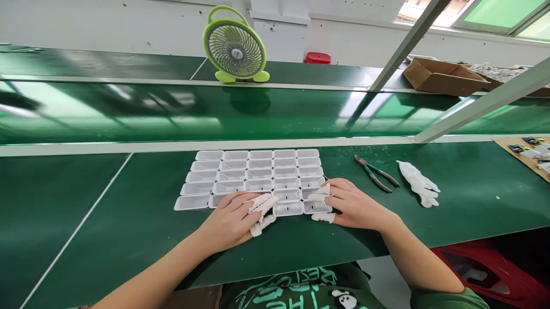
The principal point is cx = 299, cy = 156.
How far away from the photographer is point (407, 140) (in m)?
0.481

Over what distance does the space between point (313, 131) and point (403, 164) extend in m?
0.310

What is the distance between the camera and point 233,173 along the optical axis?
33.4 centimetres

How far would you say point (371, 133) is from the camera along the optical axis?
490mm

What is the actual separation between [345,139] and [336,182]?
25.7 centimetres

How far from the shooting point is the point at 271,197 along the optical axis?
0.832 feet

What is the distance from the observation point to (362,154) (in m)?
0.418

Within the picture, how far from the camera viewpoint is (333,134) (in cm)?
46.8

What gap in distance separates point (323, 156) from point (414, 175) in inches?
9.87

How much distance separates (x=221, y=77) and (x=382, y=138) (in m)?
0.726

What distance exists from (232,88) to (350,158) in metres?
0.703

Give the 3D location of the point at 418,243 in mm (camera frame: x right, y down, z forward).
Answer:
(209, 204, 236)

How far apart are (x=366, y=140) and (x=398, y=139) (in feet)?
0.419

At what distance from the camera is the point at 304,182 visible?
0.345m

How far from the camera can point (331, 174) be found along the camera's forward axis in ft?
1.180

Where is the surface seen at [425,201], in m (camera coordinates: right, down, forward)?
(0.313, 0.149, 0.333)

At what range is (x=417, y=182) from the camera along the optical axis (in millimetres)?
354

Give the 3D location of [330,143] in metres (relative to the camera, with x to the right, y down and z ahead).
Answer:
(0.097, -0.055, 0.429)
